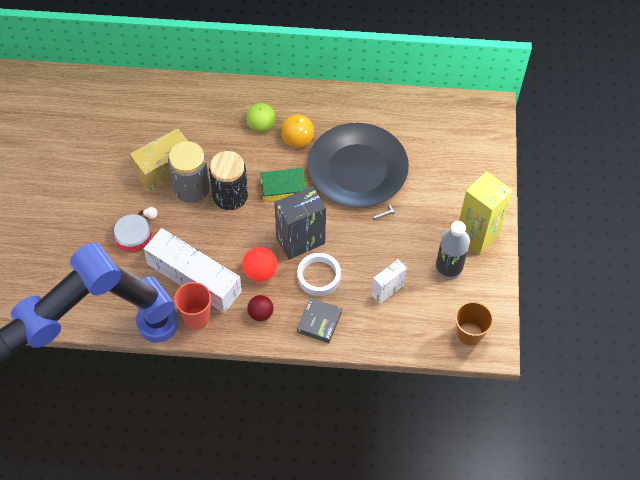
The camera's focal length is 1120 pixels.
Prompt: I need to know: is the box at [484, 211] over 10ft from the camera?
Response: No.

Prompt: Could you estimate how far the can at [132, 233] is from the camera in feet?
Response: The depth is 8.2ft.

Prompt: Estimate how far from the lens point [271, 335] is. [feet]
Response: 7.9ft from the camera.

